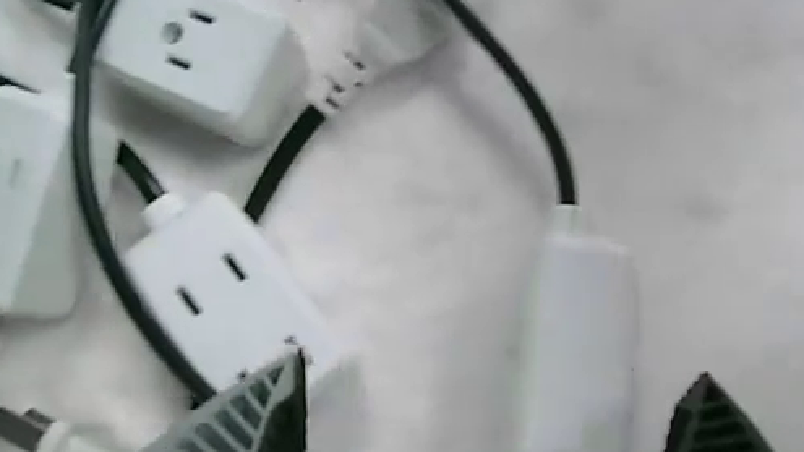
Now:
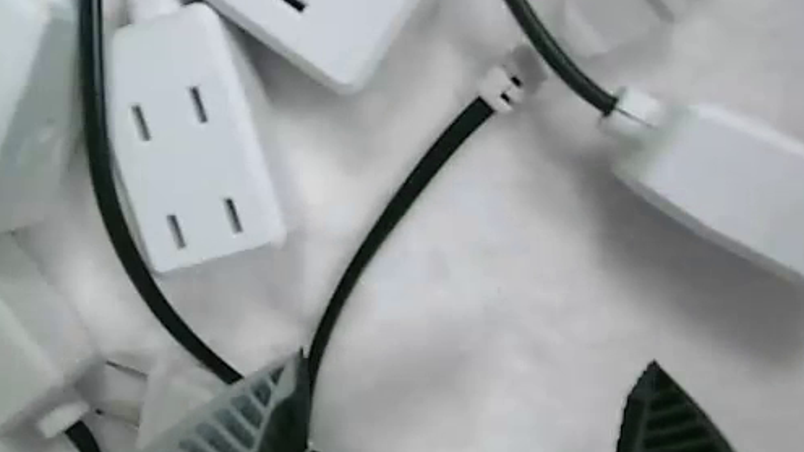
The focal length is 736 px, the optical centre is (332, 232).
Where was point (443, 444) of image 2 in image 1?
hidden
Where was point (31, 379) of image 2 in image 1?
out of view
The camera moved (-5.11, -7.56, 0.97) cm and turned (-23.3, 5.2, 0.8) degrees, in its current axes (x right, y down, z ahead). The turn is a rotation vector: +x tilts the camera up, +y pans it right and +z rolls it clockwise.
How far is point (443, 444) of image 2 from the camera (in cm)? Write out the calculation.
Match in image 1: hidden, so can't triangulate
Depth ~ 15.7 cm
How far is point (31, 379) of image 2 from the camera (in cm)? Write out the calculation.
Match in image 1: out of view, so can't triangulate
Depth ~ 15.6 cm
